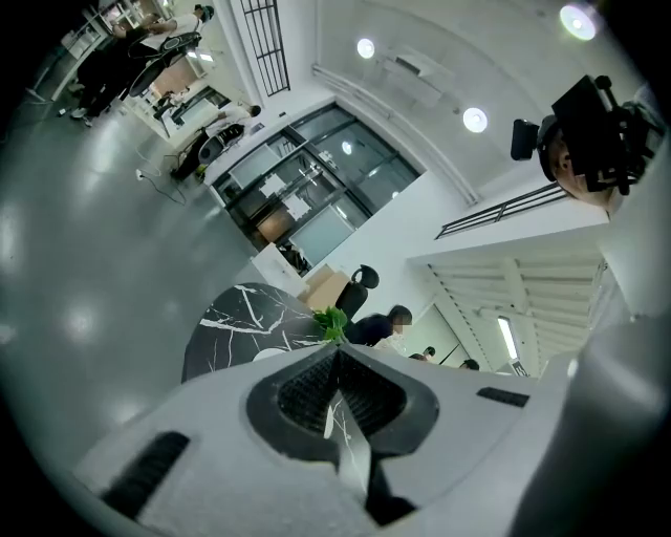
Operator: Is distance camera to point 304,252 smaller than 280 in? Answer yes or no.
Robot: Yes.
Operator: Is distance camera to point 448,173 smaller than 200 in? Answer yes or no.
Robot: Yes.
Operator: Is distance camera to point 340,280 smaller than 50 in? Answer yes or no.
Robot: No.
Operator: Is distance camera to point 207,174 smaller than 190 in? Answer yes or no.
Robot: Yes.
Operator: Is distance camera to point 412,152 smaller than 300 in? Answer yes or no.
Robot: Yes.
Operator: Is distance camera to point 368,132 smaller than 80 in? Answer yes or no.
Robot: No.
